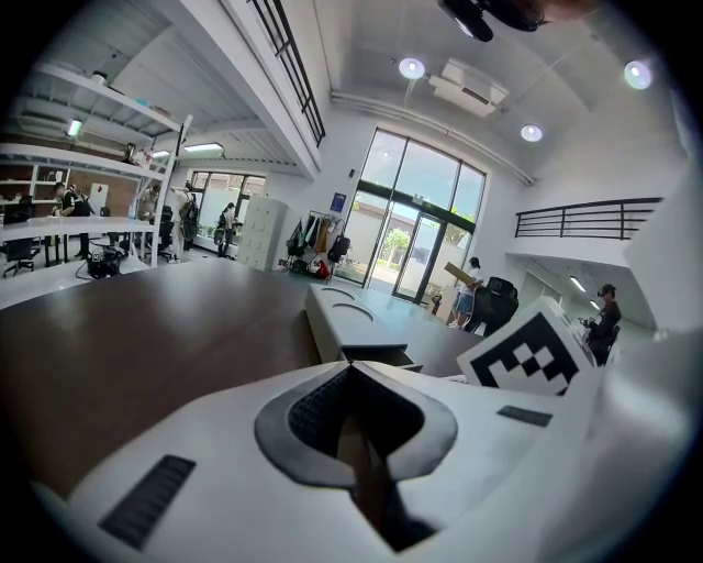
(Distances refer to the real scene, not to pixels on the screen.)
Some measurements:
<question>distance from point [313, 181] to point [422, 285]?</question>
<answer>Around 4.0 m.</answer>
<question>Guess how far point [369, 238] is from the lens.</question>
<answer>Estimated at 4.3 m.</answer>
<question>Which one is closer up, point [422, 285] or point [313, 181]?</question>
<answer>Point [313, 181].</answer>
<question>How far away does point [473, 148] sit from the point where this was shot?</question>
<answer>It's 3.3 m away.</answer>
